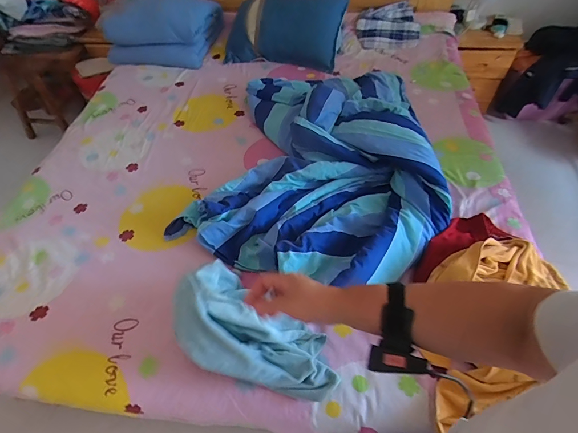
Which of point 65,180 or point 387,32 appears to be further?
point 387,32

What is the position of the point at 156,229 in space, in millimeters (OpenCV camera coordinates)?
(-437, 41, 1134)

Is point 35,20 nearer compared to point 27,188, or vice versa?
point 27,188

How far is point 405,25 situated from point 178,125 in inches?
57.43

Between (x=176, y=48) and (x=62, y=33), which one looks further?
(x=62, y=33)

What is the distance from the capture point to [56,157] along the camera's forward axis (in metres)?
1.471

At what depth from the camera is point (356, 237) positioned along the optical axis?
1.056 meters

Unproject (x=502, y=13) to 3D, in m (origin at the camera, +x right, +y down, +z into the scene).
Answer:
(1.253, -1.193, 2.010)

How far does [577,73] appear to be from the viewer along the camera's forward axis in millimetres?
1835

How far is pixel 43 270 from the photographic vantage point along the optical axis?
105.1 cm

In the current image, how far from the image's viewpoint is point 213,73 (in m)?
1.817

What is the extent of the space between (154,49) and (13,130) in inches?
45.75

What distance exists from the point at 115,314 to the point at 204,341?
0.353 meters

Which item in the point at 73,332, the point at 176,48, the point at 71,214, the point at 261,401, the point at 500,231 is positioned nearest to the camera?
the point at 261,401

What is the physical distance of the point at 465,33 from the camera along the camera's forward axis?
202.8 centimetres

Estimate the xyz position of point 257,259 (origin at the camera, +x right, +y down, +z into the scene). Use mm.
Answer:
(-90, 125, 994)

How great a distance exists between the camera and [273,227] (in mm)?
1030

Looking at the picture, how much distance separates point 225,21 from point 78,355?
1.915 metres

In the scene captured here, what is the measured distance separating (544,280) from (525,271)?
0.050m

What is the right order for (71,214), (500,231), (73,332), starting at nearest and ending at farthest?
(73,332) → (500,231) → (71,214)

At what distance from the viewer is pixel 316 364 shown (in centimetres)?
80.1

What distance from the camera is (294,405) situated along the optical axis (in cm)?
76.9

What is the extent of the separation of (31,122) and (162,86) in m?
1.255
